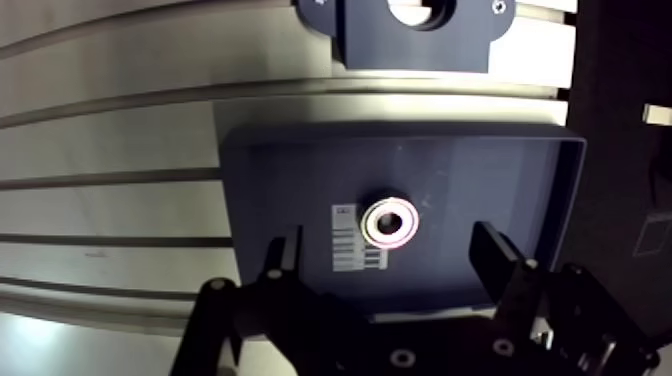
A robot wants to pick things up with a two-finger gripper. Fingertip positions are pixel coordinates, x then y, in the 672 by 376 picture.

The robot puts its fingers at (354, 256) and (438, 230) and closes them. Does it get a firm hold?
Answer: No

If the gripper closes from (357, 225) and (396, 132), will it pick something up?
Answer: No

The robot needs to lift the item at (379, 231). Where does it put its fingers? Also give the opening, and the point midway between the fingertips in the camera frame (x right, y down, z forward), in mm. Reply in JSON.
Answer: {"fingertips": [[344, 233], [431, 201]], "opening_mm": 57, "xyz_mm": [40, 16, 231]}

